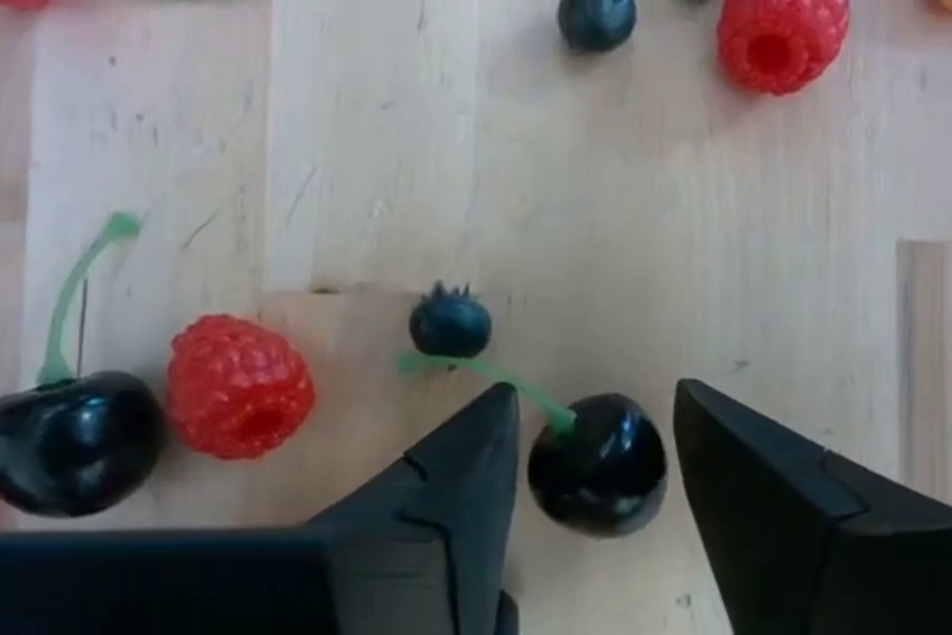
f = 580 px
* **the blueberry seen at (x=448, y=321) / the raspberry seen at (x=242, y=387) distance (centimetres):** 3.7
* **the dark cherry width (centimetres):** 2.4
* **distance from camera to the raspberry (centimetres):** 9.6
